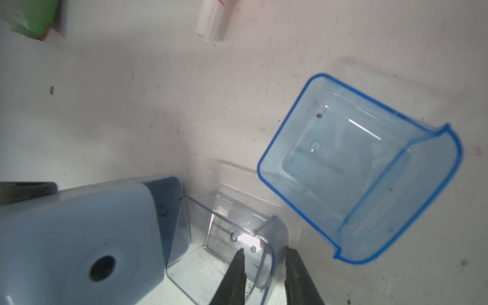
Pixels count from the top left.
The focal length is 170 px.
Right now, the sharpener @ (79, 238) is 86 mm from the gripper tips.
